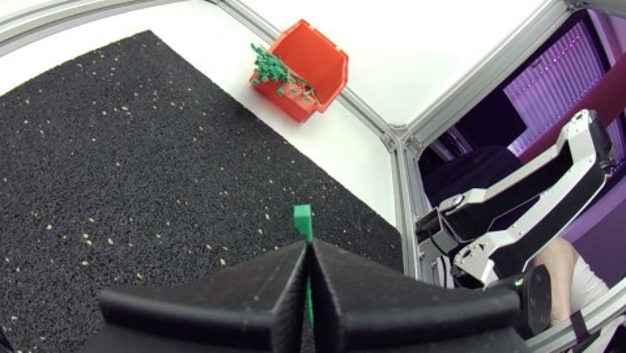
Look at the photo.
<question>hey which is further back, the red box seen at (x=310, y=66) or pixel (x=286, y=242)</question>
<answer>The red box seen at (x=310, y=66).</answer>
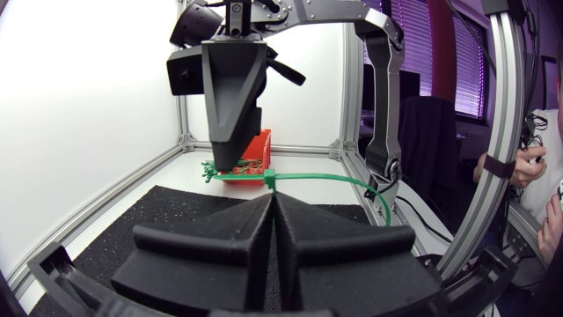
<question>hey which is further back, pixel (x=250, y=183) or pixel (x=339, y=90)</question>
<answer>Pixel (x=339, y=90).</answer>
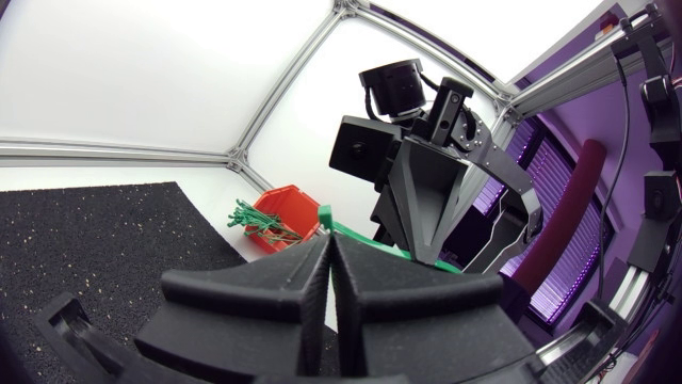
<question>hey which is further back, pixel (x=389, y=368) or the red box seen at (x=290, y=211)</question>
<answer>The red box seen at (x=290, y=211).</answer>
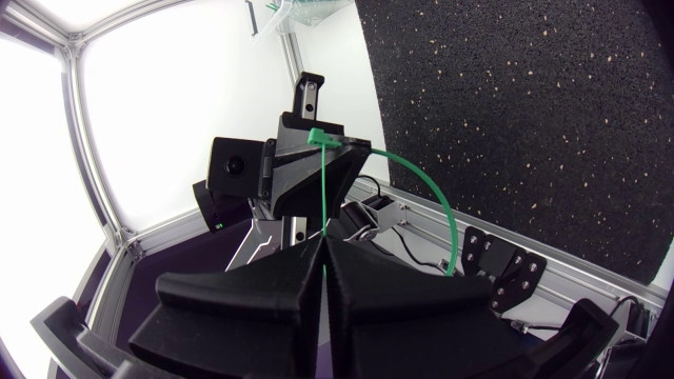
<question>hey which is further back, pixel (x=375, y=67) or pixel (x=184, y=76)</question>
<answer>Pixel (x=184, y=76).</answer>
